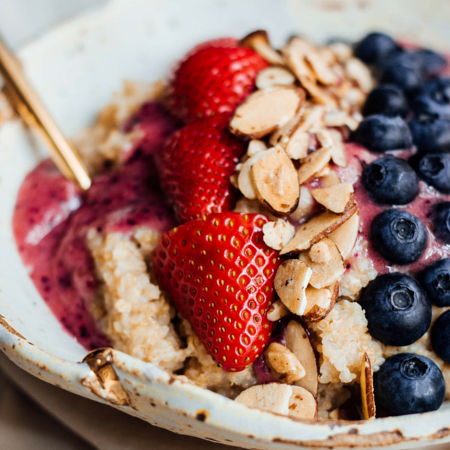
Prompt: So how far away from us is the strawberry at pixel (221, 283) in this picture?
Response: Roughly 14 centimeters.

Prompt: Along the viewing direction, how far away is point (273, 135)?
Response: Its depth is about 16 centimeters.

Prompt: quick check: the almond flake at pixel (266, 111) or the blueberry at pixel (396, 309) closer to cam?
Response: The blueberry is closer to the camera.

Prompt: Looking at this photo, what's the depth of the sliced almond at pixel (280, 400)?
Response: Its depth is about 13 centimeters.

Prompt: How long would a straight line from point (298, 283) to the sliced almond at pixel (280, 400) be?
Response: Just about 2 centimeters.

